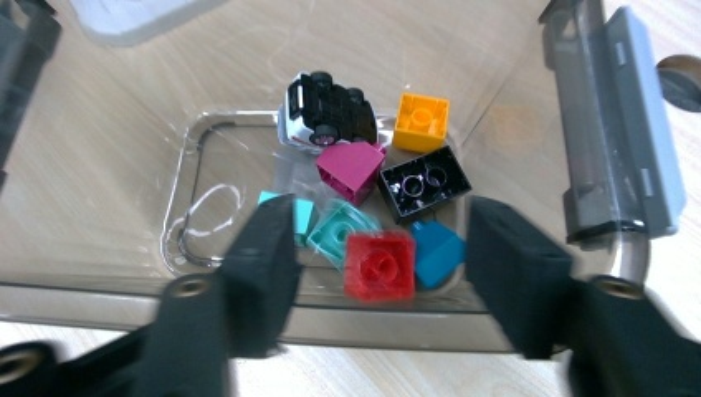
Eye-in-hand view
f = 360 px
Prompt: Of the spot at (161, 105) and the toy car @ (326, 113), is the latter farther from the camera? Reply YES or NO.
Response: NO.

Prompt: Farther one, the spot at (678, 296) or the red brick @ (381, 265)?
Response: The spot at (678, 296).

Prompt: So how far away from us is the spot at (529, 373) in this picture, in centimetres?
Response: About 20.7 centimetres.

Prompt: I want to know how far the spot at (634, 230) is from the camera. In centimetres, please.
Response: About 10.1 centimetres.

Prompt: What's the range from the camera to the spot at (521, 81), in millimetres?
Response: About 268 millimetres.

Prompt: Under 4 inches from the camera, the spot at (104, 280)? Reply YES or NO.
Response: NO.

